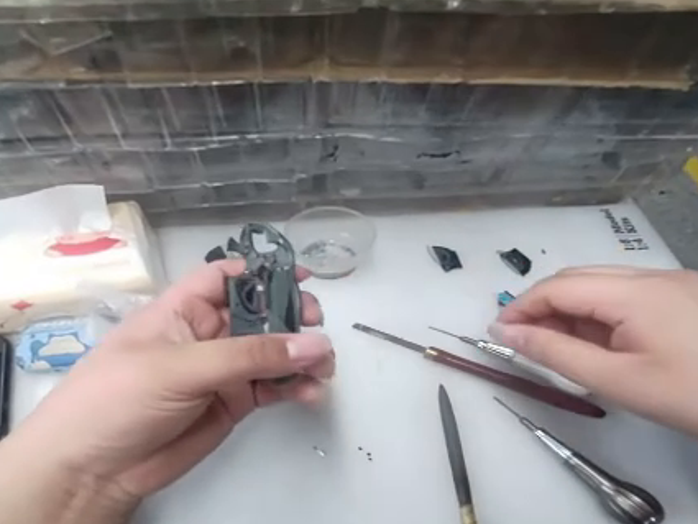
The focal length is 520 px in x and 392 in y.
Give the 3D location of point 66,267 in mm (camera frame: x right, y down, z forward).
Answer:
(-178, 5, 317)

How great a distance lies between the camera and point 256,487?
0.289 m

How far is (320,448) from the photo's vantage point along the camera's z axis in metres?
0.307

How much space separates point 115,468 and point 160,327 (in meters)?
0.080

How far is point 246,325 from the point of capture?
0.841 ft

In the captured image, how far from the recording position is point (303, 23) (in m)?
0.246

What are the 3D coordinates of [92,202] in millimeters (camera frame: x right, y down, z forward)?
(-167, -50, 332)

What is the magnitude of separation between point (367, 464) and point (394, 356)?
93 millimetres

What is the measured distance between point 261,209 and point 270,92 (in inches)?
6.72

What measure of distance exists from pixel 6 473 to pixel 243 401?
0.355ft

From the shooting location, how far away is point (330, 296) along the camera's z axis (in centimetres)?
38.9

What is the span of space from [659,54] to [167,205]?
1.051ft

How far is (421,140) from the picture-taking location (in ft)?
1.086

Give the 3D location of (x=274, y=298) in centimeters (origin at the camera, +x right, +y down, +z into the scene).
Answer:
(-3.4, 2.2, 22.7)

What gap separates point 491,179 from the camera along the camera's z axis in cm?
43.3

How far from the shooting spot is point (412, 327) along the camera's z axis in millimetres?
365

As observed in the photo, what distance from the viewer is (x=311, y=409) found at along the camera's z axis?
0.324 m
